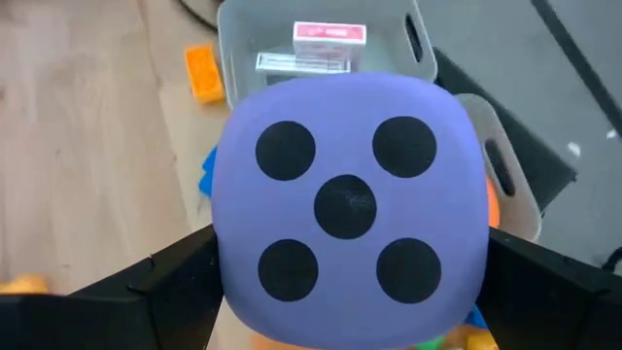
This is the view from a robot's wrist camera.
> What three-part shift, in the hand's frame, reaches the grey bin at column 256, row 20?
left 7.2cm, up 9.6cm, forward 28.2cm
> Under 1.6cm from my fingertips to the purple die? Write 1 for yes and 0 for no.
0
